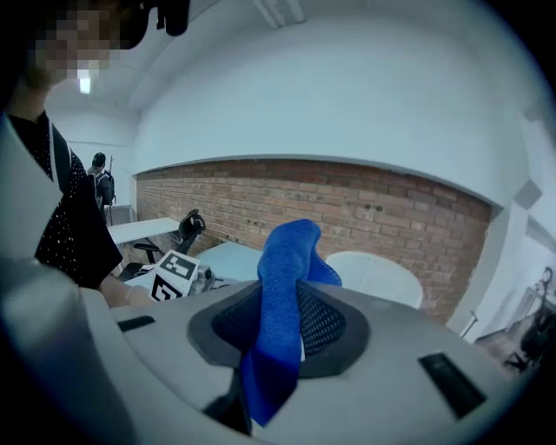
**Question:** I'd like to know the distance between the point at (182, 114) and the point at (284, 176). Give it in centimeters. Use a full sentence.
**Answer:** The distance from the point at (182, 114) to the point at (284, 176) is 149.3 cm.

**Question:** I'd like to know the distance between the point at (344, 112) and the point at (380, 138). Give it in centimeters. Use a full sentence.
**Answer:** The distance from the point at (344, 112) to the point at (380, 138) is 23.9 cm.

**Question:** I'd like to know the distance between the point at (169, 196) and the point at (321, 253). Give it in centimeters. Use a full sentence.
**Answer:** The distance from the point at (169, 196) to the point at (321, 253) is 198.8 cm.

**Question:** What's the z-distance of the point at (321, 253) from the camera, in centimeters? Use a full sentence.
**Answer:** The point at (321, 253) sits 83.9 cm from the camera.

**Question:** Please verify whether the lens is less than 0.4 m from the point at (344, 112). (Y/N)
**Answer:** N

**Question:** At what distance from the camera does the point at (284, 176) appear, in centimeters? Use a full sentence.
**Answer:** Seen from the camera, the point at (284, 176) lies at a depth of 87.1 cm.

